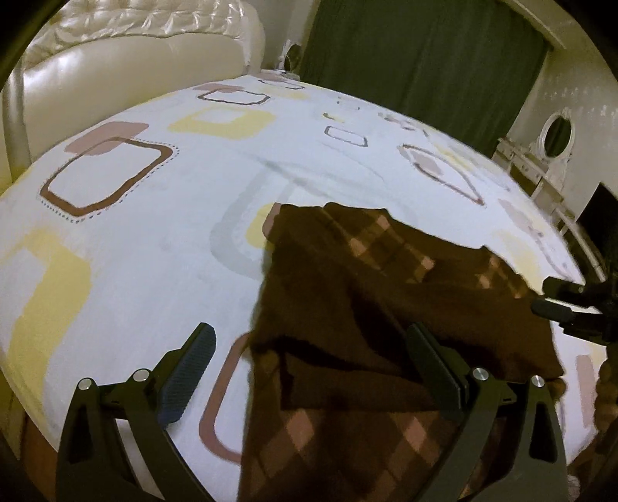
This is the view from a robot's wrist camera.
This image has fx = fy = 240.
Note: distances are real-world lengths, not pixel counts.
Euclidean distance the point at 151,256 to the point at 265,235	11 cm
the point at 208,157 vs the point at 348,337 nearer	the point at 348,337
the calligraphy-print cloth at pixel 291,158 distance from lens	no calligraphy-print cloth visible
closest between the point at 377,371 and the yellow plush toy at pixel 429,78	no yellow plush toy in view
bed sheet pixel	155,239
